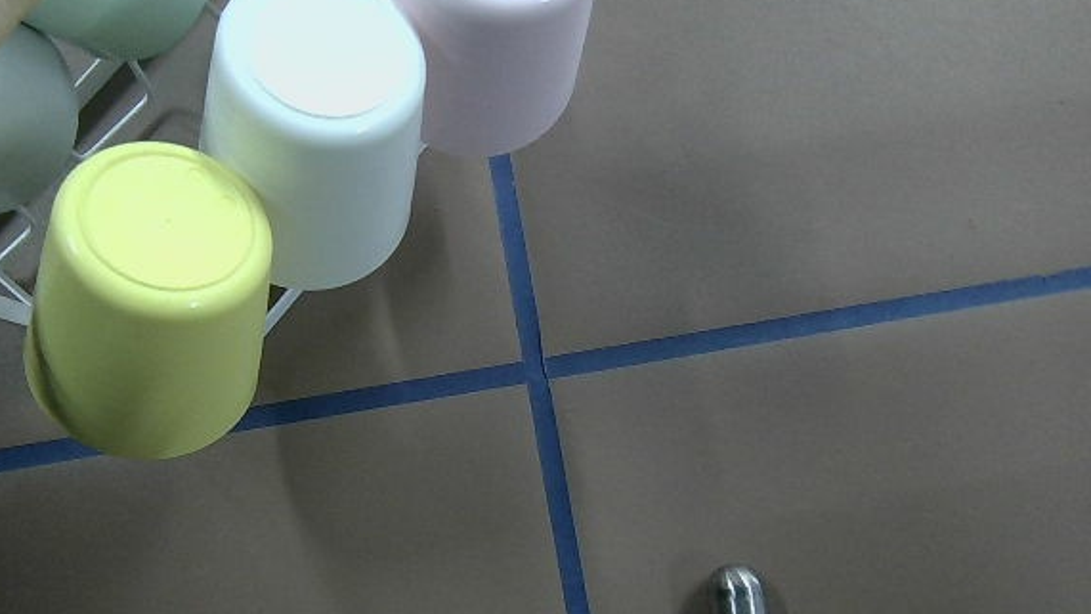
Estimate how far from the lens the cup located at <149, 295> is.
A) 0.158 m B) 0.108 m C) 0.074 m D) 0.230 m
D
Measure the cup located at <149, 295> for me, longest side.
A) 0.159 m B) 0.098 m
B
